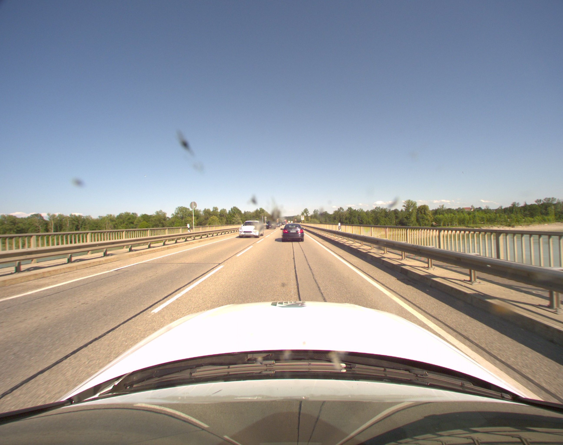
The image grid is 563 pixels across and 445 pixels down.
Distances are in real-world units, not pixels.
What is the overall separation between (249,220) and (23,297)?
18.0m

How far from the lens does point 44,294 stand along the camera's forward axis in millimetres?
4557

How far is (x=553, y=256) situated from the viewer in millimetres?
3918

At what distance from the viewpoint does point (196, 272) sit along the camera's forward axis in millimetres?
6338

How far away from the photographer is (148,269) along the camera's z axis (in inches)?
266

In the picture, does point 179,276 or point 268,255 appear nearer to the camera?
point 179,276

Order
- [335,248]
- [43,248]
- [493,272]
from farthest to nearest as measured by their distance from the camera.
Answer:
1. [335,248]
2. [43,248]
3. [493,272]

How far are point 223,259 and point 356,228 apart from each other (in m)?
10.5

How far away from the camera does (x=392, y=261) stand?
6.69 m

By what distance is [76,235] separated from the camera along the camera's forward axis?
8.43 meters

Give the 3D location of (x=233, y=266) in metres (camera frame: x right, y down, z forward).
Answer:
(-1.75, 1.51, 7.06)

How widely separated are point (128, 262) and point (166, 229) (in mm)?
7316

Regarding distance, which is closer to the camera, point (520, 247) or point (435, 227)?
point (520, 247)

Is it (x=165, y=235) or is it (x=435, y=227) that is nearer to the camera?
(x=435, y=227)

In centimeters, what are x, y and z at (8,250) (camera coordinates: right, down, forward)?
(-837, 86, 635)

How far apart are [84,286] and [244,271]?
3847 mm

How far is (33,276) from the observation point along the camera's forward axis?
5.57 m

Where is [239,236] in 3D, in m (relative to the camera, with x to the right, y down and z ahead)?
(-4.86, 1.57, 22.26)

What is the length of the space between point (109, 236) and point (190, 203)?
6796mm

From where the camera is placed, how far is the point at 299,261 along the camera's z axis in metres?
7.75

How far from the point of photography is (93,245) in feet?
25.2

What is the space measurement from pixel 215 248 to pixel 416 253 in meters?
9.96

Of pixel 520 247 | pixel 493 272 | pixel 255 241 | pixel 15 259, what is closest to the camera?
pixel 493 272
